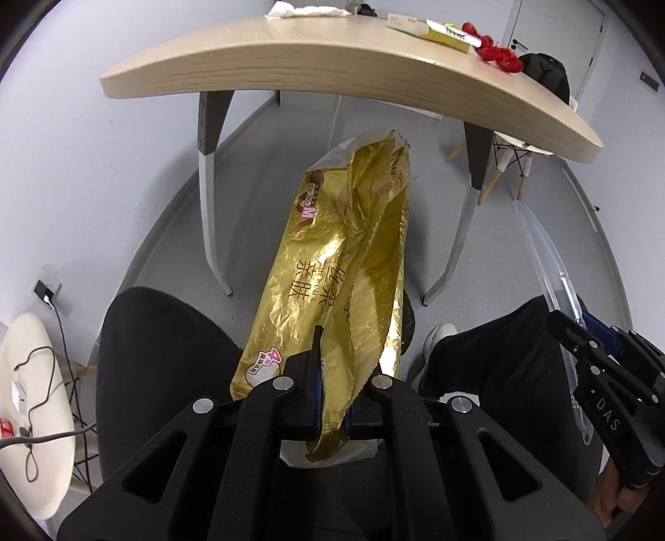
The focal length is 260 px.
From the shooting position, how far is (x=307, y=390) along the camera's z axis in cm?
7.5

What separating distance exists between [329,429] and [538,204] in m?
1.884

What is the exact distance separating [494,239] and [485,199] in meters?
0.287

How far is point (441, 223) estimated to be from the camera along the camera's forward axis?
1.018 m

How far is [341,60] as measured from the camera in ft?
0.240

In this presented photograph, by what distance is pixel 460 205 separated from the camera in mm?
1096

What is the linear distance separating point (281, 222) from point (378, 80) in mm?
898

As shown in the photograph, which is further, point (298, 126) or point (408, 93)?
point (298, 126)

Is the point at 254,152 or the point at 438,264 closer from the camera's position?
the point at 438,264

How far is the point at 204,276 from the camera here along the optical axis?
0.810m

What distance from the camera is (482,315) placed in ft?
2.680

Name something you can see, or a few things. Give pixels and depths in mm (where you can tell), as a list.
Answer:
- grey floor (258,199): 1001 mm
- crumpled gold wrapper (345,258)

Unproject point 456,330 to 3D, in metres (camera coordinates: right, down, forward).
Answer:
(0.434, 0.197, 0.784)

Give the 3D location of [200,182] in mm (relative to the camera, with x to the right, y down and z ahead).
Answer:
(-262, -182, 447)

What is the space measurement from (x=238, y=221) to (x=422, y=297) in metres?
0.737

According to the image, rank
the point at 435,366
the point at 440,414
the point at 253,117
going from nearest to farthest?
the point at 440,414 → the point at 435,366 → the point at 253,117

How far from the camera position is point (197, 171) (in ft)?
3.246

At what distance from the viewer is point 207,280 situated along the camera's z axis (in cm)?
80.3
